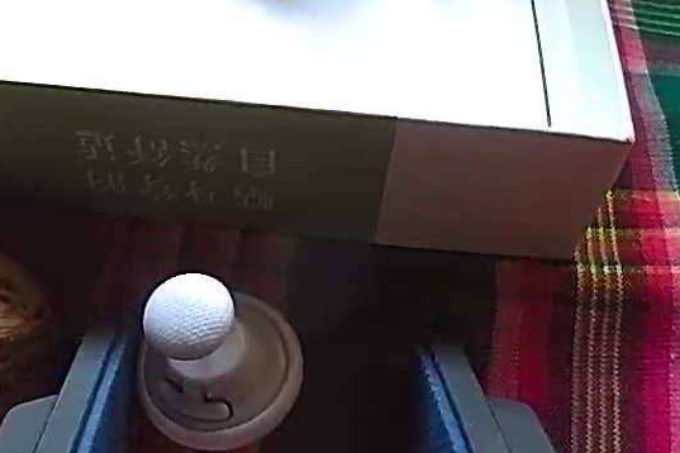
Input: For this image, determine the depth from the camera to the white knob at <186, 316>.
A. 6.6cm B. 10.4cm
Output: B. 10.4cm
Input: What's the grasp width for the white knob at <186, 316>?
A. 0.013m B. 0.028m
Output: A. 0.013m
